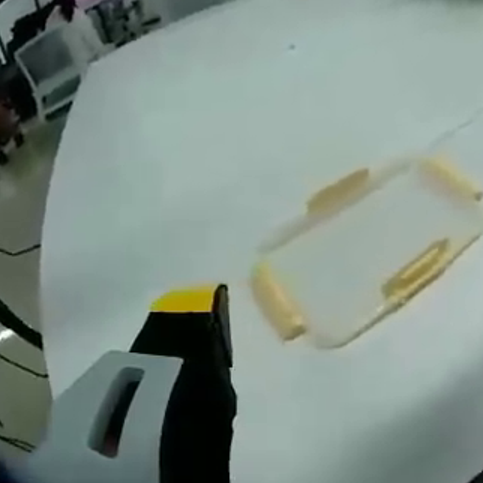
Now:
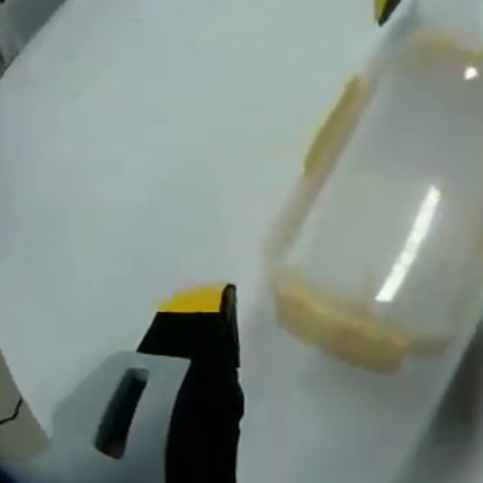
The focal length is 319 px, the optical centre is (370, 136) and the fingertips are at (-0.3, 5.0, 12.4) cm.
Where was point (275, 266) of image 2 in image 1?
[261, 257]
